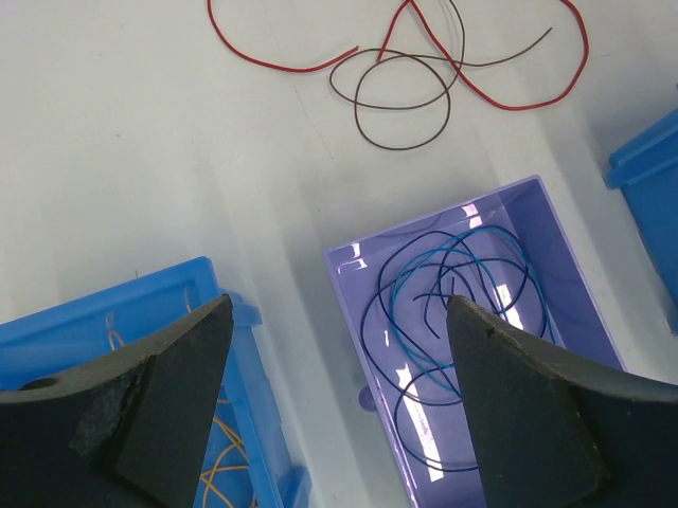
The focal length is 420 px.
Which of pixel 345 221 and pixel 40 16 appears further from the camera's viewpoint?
pixel 40 16

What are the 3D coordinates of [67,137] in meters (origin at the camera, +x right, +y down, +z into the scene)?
(-0.261, -0.114, 0.388)

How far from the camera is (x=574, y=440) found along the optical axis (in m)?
0.07

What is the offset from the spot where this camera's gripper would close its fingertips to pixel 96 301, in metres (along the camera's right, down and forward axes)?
(-0.147, 0.009, 0.100)

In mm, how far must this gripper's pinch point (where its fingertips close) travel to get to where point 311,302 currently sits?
210

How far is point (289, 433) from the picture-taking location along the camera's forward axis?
0.34 m

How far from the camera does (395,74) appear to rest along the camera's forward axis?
1.283ft

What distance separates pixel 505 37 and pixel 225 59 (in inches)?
10.71

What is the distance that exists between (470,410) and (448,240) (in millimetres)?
238

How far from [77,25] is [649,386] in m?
0.53

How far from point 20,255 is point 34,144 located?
107 mm

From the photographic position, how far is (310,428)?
340 mm

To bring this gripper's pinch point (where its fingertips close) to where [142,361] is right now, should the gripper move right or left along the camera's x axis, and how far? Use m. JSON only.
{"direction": "left", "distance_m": 0.040}

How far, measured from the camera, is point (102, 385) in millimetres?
72

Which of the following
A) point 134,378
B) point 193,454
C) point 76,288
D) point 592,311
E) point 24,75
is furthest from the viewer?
point 24,75

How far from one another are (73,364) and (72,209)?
14.8 centimetres

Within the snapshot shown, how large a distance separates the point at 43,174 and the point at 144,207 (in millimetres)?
104

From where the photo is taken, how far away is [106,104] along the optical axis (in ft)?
1.29

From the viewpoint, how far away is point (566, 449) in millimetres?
71

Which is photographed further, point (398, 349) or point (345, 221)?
point (345, 221)

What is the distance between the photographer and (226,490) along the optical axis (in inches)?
12.92

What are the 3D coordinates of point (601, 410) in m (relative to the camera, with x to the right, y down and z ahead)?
(0.038, 0.023, 0.061)

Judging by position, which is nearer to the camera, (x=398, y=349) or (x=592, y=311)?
(x=592, y=311)

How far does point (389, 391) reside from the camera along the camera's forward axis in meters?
0.34

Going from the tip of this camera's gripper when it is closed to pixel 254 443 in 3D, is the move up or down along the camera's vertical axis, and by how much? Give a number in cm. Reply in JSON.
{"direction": "down", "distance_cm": 8.8}

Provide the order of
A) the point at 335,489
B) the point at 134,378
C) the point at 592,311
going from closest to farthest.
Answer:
the point at 134,378 < the point at 592,311 < the point at 335,489

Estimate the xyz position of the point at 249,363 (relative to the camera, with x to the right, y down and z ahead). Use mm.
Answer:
(-69, 79, 305)
